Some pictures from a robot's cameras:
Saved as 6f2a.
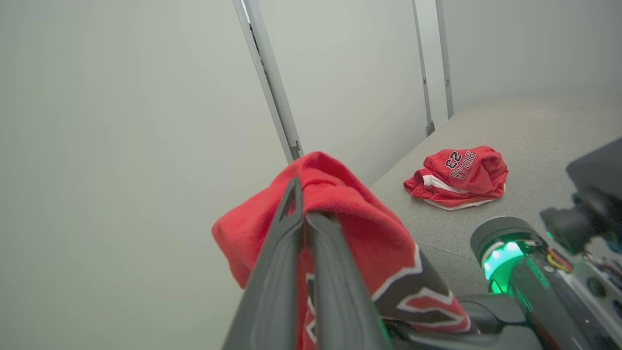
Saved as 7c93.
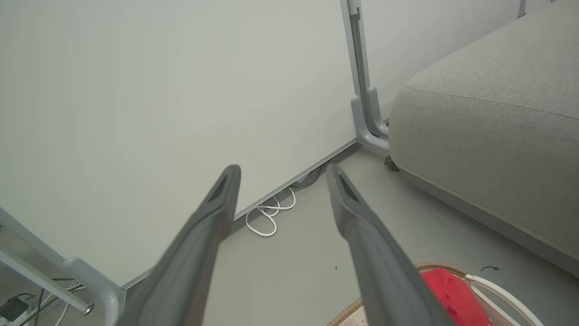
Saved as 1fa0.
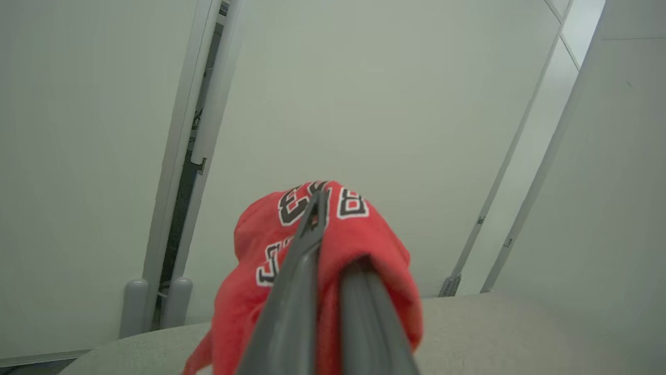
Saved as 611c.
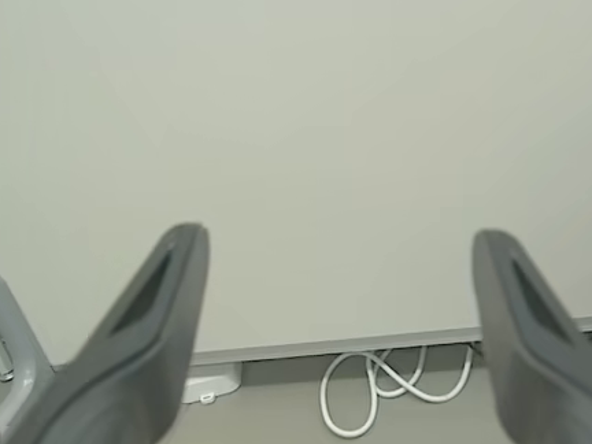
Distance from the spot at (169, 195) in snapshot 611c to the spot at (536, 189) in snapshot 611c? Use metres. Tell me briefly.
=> Close to 0.421 meters.
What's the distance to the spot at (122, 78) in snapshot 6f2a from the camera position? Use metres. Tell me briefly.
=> About 0.466 meters from the camera.
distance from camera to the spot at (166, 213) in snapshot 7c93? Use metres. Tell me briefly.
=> The camera is 0.623 meters from the spot at (166, 213) in snapshot 7c93.
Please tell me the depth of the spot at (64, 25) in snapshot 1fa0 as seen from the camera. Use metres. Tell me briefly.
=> Roughly 0.313 meters.
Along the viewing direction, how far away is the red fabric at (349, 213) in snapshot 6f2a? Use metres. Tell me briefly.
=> Looks like 0.081 meters.
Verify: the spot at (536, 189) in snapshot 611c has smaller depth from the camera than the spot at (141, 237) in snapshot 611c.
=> yes
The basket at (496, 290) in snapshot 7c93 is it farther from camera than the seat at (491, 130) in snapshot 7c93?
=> no
